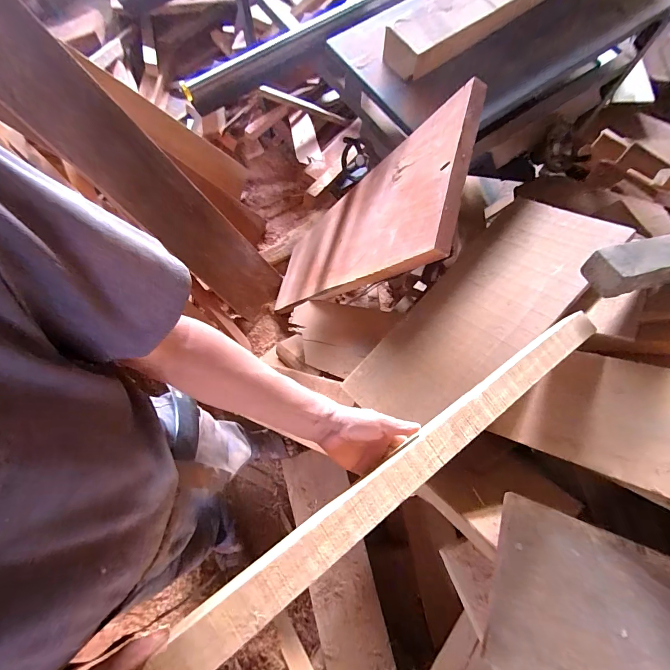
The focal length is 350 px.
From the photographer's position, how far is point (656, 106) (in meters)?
1.572

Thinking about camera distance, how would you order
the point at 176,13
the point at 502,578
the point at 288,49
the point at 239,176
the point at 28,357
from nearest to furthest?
the point at 28,357
the point at 502,578
the point at 288,49
the point at 239,176
the point at 176,13

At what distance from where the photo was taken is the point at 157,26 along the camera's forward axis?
75.93 inches

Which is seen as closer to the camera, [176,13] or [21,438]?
[21,438]

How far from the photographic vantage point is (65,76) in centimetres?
99.6

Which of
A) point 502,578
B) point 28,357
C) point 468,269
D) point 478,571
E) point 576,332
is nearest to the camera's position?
point 28,357

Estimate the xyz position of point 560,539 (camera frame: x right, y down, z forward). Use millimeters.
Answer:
(374, 339, 586)

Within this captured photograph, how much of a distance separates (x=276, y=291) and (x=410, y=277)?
554 millimetres

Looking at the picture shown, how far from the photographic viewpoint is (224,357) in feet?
1.361

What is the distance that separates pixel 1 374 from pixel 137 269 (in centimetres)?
10.8

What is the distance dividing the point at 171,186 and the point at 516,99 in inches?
40.79

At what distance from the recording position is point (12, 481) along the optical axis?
0.690ft

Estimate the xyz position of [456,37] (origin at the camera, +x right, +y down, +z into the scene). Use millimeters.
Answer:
(260, -639, 758)

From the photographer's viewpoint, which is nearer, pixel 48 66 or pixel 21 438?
pixel 21 438

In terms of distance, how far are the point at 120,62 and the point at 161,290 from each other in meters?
1.989

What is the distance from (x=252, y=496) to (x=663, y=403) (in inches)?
45.10

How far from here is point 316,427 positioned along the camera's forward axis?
18.27 inches

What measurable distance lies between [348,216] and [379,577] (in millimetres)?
1031

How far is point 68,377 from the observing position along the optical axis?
0.806ft

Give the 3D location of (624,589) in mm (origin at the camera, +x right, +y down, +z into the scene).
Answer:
(459, 404, 561)

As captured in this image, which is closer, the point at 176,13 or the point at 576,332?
the point at 576,332

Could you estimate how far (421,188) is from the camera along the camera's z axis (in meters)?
0.627

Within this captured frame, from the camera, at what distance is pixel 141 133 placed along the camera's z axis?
42.80 inches
